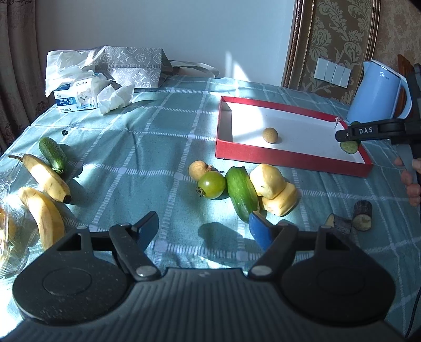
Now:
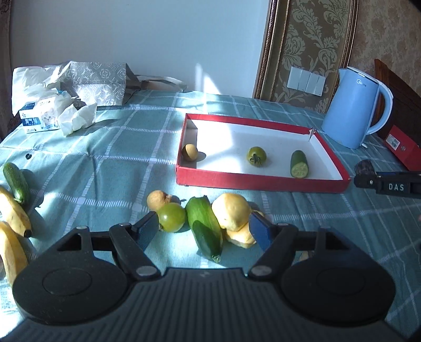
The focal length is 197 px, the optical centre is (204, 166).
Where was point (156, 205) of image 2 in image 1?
[198, 173]
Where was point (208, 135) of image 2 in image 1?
[242, 116]
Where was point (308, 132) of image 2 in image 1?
[334, 120]
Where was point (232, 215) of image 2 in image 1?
[269, 182]
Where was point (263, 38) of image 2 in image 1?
[291, 30]
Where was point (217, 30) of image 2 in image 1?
[246, 20]
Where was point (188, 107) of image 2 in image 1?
[221, 91]
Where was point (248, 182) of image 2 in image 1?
[281, 158]
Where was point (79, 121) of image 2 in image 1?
[116, 100]
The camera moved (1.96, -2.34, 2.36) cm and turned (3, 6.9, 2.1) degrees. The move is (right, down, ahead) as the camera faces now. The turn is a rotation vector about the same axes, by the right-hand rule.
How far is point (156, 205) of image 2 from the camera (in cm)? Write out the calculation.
Match in image 1: (198, 173)
Lens distortion: small
Without the rotation = (198, 173) rotated by (-3, -6.9, -2.1) degrees = (174, 184)
Disparity in y = 184 - 205 = -21 px
Pixels from centre = 184 - 166 = 18 px
Depth = (focal length * move down - pixels from centre * move ahead) / disparity = (197 * (-2.34) - 18 * 2.36) / (-21) = (-460.98 - 42.48) / (-21) = -503.46 / (-21) = 24.0 cm
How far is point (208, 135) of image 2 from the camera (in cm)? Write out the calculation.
Match in image 1: (242, 116)
Lens distortion: small
Without the rotation = (242, 116) rotated by (-3, -6.9, -2.1) degrees = (216, 127)
Disparity in x = 216 - 208 = 8 px, too small to triangulate
Estimated depth ≈ 40.2 cm
